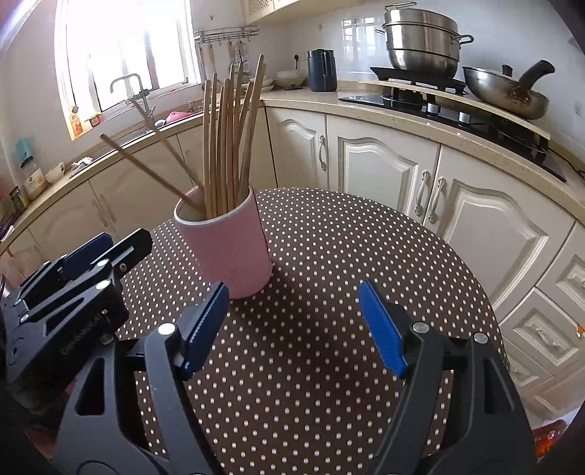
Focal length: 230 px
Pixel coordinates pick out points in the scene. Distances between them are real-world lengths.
1. How much distance lies between pixel 215,378 and pixel 385,407, point to point?
My estimate is 15.9 cm.
2. Does pixel 172,287 or pixel 203,67 sit farther from the camera?
pixel 203,67
3. Pixel 385,407 and pixel 260,256: which is further from the camera?
Pixel 260,256 is farther.
4. Need the closer of pixel 272,108 and pixel 215,378 to the camera.
Pixel 215,378 is closer.
5. Compute the norm of the vector from pixel 172,287 to pixel 272,108.
roughly 92.0 cm
